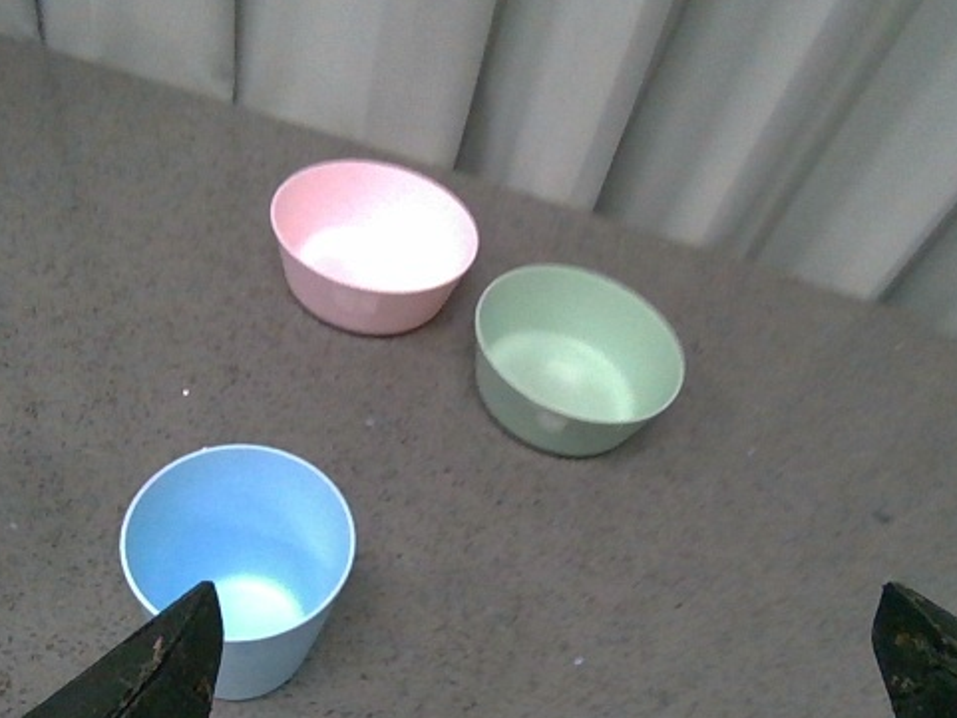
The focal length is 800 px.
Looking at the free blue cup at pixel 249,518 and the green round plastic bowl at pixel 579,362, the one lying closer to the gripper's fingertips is the free blue cup.
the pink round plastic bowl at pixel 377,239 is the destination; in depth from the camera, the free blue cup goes farther
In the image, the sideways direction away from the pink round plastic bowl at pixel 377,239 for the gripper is right.
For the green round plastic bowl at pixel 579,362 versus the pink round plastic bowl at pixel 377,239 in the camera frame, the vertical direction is down.
